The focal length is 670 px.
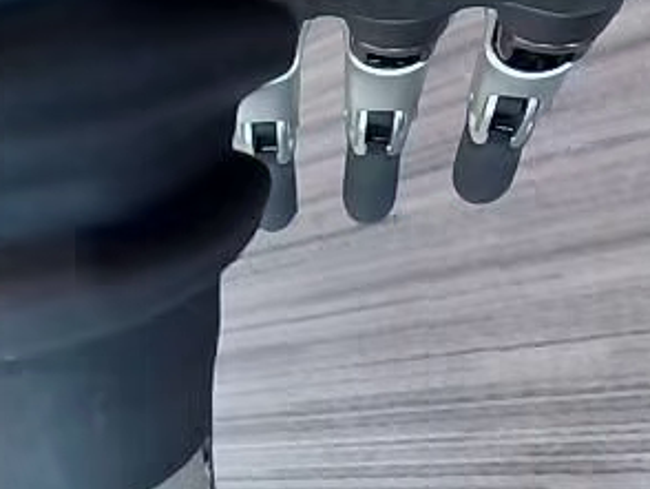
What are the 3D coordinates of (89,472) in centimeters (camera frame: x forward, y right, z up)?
(6.2, -2.4, -2.3)

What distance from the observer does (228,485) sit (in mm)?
672

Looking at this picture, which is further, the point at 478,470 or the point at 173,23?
the point at 478,470

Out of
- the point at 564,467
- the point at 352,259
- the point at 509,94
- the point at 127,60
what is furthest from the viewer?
the point at 352,259

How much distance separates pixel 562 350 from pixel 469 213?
0.164 m

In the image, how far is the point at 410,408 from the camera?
0.620 meters

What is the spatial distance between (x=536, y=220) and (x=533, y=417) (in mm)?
183

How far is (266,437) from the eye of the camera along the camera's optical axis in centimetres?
67.6

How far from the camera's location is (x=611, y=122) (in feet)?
2.135

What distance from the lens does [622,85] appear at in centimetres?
66.0

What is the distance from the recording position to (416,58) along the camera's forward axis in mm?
160

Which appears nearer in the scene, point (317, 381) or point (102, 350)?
point (102, 350)

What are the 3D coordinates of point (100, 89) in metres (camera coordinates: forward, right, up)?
(0.050, -0.016, 0.011)

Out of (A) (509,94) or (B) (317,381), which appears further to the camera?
(B) (317,381)

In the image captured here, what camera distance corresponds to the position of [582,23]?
0.123 meters

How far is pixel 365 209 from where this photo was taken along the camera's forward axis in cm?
20.8

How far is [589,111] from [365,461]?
15.17 inches

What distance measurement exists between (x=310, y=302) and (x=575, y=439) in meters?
0.296

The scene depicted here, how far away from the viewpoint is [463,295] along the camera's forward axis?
644mm

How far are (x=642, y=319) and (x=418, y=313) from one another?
19.0 cm

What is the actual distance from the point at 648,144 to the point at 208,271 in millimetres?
638

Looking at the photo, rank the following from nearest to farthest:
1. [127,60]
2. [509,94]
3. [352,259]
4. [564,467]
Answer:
[127,60] < [509,94] < [564,467] < [352,259]

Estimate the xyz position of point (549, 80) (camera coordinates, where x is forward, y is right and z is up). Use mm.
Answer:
(157, 48, 34)
